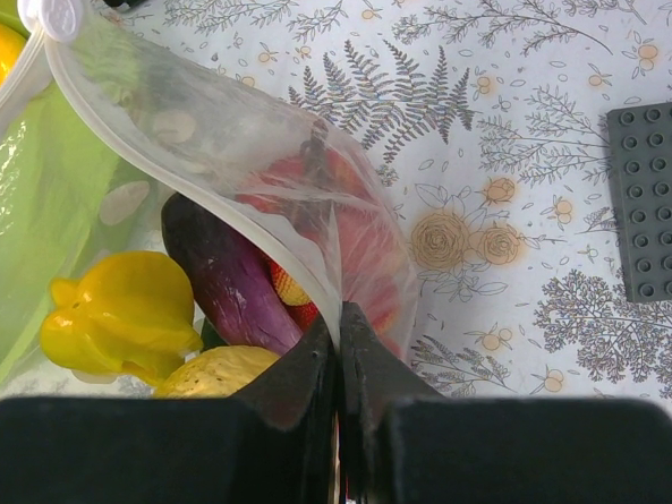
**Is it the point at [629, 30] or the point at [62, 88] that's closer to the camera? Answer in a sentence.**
The nearer to the camera, of the point at [629, 30] and the point at [62, 88], is the point at [62, 88].

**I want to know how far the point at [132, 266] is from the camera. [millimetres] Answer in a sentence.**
Looking through the camera, the point at [132, 266] is about 205 mm away.

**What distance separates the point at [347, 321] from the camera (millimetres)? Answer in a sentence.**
The z-distance from the camera to the point at [347, 321] is 124 mm.

